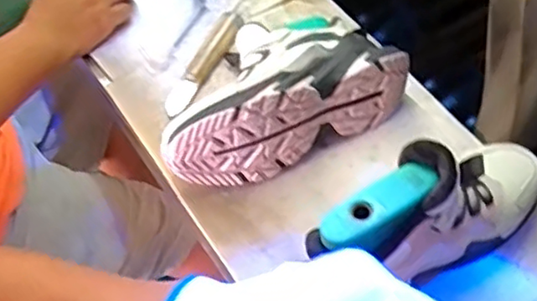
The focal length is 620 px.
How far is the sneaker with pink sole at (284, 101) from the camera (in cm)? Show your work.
Edges: (168, 168), (406, 53)
Actual size ≈ 27.0 cm
Size in pixels = √((406 - 168)² + (168 - 53)²) = 264 px
Depth = focal length · actual size / size in pixels = 620 · 27.0 / 264 = 63.4 cm
